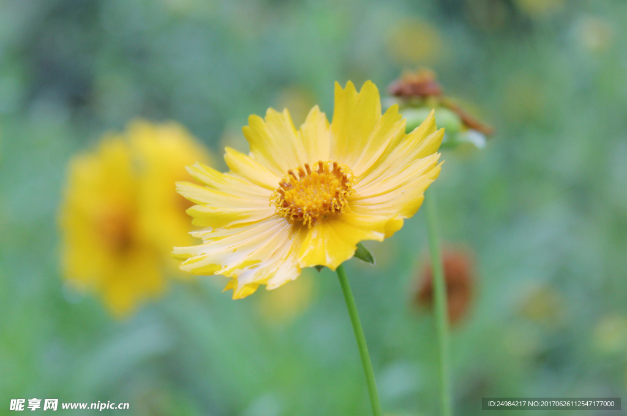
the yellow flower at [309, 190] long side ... 2.1 inches
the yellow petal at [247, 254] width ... 0.5 inches
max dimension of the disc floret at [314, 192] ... 0.6 inches
